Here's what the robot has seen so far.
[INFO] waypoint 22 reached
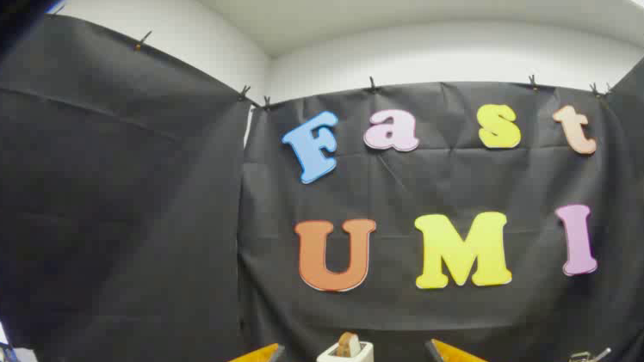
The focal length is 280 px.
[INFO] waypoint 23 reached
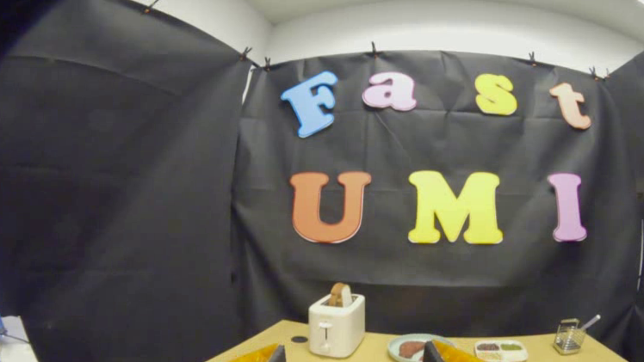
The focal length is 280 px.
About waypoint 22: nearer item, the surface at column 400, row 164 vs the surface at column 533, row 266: the surface at column 533, row 266
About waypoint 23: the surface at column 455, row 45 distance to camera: 129.5 cm
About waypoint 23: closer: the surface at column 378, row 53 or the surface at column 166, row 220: the surface at column 166, row 220
